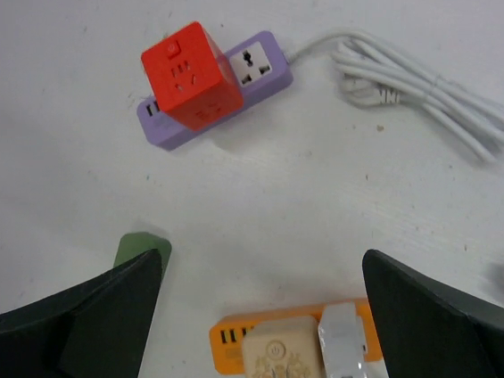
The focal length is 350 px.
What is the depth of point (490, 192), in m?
0.308
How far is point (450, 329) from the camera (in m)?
0.080
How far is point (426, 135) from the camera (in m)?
0.321
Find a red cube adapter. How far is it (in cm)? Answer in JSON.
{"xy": [187, 69], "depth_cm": 28.1}
